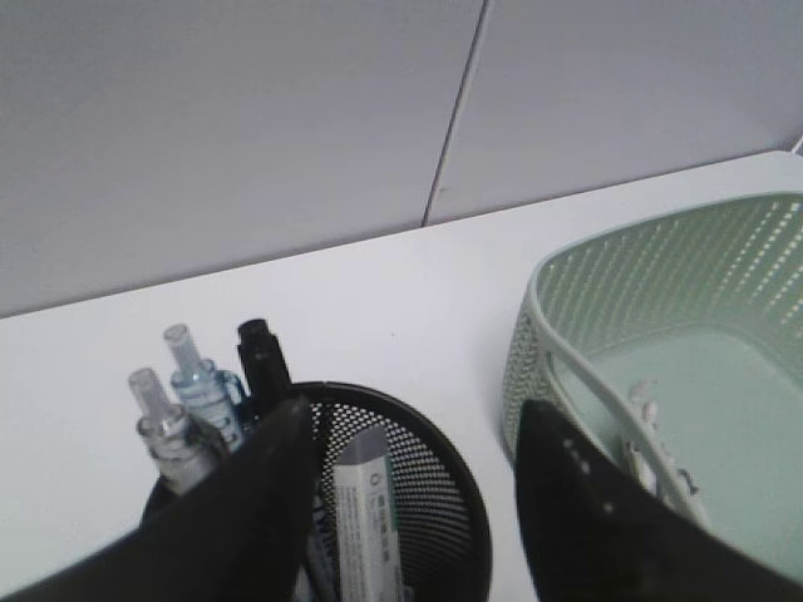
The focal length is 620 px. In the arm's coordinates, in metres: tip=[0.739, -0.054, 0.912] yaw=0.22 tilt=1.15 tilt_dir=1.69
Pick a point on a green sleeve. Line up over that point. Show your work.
Green sleeve: at (370, 514)
Where the gripper would land: (364, 552)
Error right in the picture ≈ 0.001 m
Error up in the picture ≈ 0.009 m
Picture right, in the arm's axes = (cos(yaw), sin(yaw)) = (cos(0.22), sin(0.22)) = (0.976, 0.218)
Picture up, in the arm's axes = (-sin(yaw), cos(yaw)) = (-0.218, 0.976)
Move = error right · picture right + error up · picture up = 0.001 · (0.976, 0.218) + 0.009 · (-0.218, 0.976) = (-0.001, 0.009) m
Goal = tip + move = (0.739, -0.054) + (-0.001, 0.009) = (0.738, -0.045) m
Length of the move = √((-0.001)² + 0.009²) = 0.009 m
Lined up already (within 0.02 m)? 0.009 < 0.02, so yes
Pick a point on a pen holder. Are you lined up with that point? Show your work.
Pen holder: at (427, 502)
Where the gripper would land: (364, 552)
Error right in the picture ≈ 0.016 m
Error up in the picture ≈ 0.013 m
Picture right, in the arm's axes = (cos(yaw), sin(yaw)) = (cos(0.22), sin(0.22)) = (0.976, 0.218)
Picture up, in the arm's axes = (-sin(yaw), cos(yaw)) = (-0.218, 0.976)
Move = error right · picture right + error up · picture up = 0.016 · (0.976, 0.218) + 0.013 · (-0.218, 0.976) = (0.013, 0.016) m
Goal = tip + move = (0.739, -0.054) + (0.013, 0.016) = (0.752, -0.038) m
Length of the move = √(0.013² + 0.016²) = 0.021 m
Lined up (within 0.02 m)? 0.021 ≥ 0.02, so no
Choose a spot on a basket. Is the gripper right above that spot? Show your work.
Basket: at (626, 302)
Where the gripper would land: (364, 552)
Error right in the picture ≈ 0.133 m
Error up in the picture ≈ 0.147 m
Picture right, in the arm's axes = (cos(yaw), sin(yaw)) = (cos(0.22), sin(0.22)) = (0.976, 0.218)
Picture up, in the arm's axes = (-sin(yaw), cos(yaw)) = (-0.218, 0.976)
Move = error right · picture right + error up · picture up = 0.133 · (0.976, 0.218) + 0.147 · (-0.218, 0.976) = (0.098, 0.172) m
Goal = tip + move = (0.739, -0.054) + (0.098, 0.172) = (0.837, 0.118) m
Length of the move = √(0.098² + 0.172²) = 0.198 m
Lined up (within 0.02 m)? 0.198 ≥ 0.02, so no
